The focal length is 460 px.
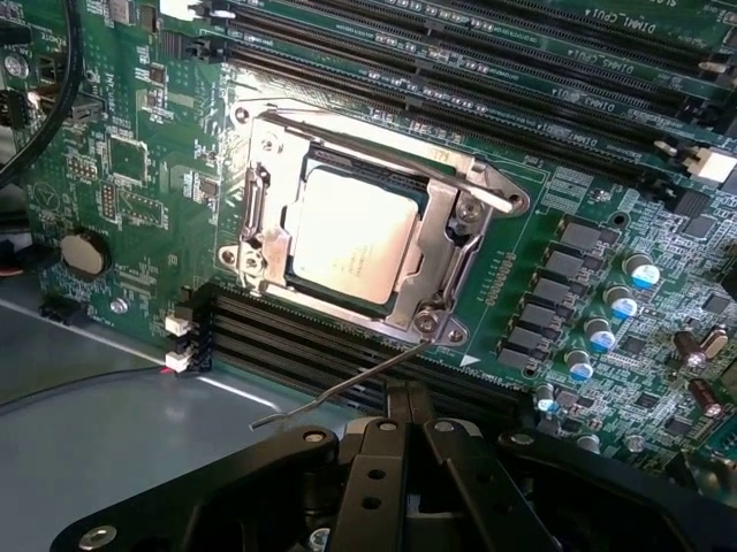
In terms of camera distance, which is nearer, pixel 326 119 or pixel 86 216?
pixel 326 119

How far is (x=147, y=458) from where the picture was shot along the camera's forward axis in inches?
6.80

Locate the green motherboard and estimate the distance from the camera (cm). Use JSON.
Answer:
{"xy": [599, 207], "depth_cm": 14.0}

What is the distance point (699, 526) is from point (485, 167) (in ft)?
0.332

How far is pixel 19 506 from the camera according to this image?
14.8 centimetres

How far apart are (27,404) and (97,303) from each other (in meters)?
0.053

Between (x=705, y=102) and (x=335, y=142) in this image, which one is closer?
(x=705, y=102)

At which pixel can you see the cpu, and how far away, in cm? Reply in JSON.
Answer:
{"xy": [351, 236], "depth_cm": 15.6}

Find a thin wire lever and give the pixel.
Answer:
[363, 375]

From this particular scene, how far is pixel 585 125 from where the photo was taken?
12.6 cm

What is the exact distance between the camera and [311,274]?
16.8cm

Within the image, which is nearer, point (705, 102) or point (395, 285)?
point (705, 102)

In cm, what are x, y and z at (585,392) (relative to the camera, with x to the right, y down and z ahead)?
(8.4, 4.3, 17.4)

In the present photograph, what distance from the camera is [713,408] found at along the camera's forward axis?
0.152 meters

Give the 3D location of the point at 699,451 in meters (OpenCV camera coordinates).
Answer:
(0.129, 0.066, 0.174)

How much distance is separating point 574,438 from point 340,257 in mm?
124

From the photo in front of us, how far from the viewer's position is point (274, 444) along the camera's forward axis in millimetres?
99

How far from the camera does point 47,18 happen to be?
15.3 cm

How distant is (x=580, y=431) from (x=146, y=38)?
0.217 meters

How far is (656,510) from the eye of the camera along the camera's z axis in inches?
2.98
